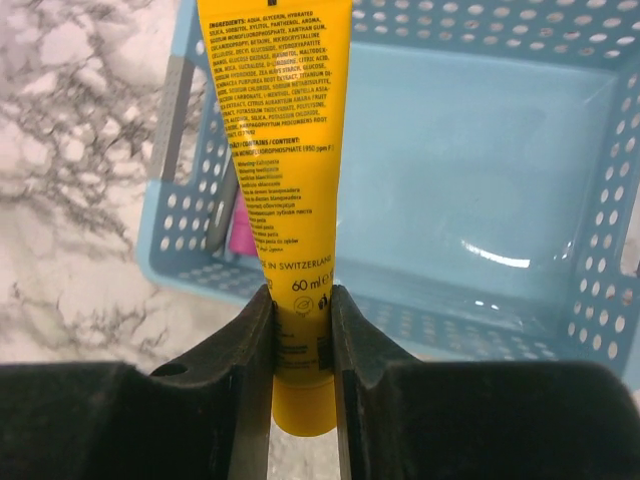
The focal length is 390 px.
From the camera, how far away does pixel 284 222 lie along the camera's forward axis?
0.382 feet

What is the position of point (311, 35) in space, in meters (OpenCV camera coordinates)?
(-0.002, -0.057, 0.109)

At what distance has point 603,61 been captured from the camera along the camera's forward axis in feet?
0.853

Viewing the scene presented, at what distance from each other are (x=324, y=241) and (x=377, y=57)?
0.756ft

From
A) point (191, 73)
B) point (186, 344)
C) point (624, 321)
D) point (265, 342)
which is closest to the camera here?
point (265, 342)

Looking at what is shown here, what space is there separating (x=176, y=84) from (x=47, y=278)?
249mm

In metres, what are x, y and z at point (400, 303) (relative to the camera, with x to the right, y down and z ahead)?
(0.061, 0.048, 0.297)

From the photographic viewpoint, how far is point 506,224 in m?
0.281

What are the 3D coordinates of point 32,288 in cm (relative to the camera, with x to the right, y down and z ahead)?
(-27.7, 4.6, 37.6)

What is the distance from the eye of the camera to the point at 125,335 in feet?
1.160

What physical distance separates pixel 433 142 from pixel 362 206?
0.071 meters

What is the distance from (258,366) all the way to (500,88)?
27.8 cm

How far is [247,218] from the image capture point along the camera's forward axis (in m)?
0.296

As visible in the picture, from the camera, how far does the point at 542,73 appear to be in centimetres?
27.6

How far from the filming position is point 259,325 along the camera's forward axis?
10.2cm

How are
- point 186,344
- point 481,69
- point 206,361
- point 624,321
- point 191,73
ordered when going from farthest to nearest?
point 186,344 > point 481,69 > point 191,73 > point 624,321 > point 206,361

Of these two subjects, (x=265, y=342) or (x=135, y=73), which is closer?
(x=265, y=342)

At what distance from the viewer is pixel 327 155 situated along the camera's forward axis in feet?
0.377

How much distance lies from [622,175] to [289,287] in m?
0.230

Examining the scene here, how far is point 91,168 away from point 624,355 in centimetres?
41.9

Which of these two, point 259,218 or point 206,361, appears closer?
point 206,361

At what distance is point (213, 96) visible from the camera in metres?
0.283

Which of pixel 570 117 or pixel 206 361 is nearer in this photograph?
pixel 206 361
